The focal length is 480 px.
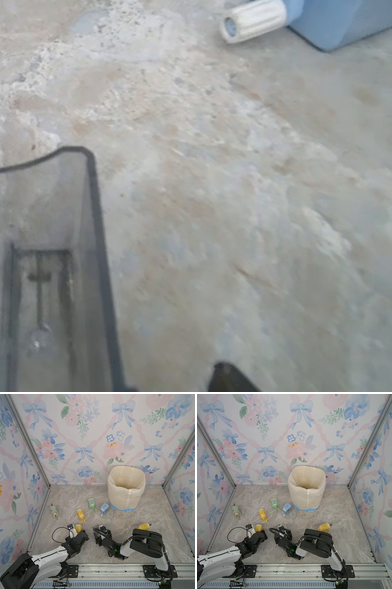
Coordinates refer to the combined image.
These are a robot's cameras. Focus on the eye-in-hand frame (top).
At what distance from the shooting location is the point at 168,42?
19.4 centimetres

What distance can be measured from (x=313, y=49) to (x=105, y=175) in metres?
0.101

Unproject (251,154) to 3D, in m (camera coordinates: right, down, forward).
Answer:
(0.016, -0.013, 0.169)

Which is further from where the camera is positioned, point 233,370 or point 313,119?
point 313,119

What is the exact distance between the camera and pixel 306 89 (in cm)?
19.2

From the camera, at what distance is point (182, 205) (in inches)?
5.97

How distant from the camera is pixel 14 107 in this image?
158 millimetres

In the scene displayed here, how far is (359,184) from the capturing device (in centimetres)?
17.2

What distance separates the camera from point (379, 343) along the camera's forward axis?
143 millimetres

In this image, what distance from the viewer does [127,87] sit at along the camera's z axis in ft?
0.573

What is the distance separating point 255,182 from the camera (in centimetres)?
16.3

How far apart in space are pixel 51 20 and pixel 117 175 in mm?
79

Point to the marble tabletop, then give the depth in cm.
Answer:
(333, 243), 15.7 cm

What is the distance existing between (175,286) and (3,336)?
46 mm

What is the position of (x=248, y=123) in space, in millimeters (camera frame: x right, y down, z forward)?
(16, -23, 177)

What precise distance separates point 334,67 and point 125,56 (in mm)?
76
